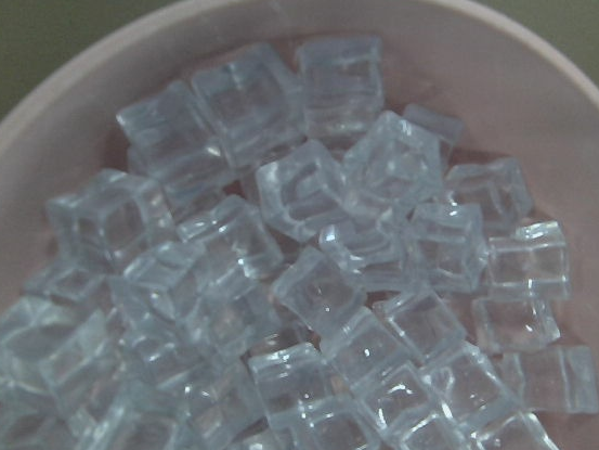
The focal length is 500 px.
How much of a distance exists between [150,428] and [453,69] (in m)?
0.13

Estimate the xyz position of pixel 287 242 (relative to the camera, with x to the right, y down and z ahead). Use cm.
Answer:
(-0.4, 0.6, 16.2)

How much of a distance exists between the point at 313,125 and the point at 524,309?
3.86 inches

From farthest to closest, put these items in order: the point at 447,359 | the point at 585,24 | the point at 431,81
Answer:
the point at 585,24
the point at 447,359
the point at 431,81

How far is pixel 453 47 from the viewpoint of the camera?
13.1cm

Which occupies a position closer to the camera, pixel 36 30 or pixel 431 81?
pixel 431 81

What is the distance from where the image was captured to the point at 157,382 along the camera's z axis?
5.56 inches

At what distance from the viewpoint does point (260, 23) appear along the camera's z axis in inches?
4.66

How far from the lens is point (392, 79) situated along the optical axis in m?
0.15

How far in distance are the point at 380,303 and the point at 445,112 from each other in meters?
0.07

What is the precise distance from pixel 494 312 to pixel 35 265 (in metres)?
0.14

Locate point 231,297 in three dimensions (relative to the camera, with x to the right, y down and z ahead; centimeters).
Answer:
(-2.1, 2.3, 15.8)

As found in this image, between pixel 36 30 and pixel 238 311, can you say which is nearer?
pixel 238 311

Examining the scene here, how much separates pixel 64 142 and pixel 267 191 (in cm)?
5.7

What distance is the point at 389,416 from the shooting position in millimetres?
170

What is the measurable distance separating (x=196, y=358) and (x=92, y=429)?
33 mm

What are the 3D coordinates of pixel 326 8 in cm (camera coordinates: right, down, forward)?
(0.6, -5.0, 11.7)

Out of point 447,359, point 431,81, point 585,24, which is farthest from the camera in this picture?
point 585,24

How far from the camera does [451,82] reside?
0.15 meters

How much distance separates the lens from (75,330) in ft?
0.42

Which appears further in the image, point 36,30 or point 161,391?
point 36,30

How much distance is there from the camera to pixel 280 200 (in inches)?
6.05

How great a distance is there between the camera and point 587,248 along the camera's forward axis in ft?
0.53
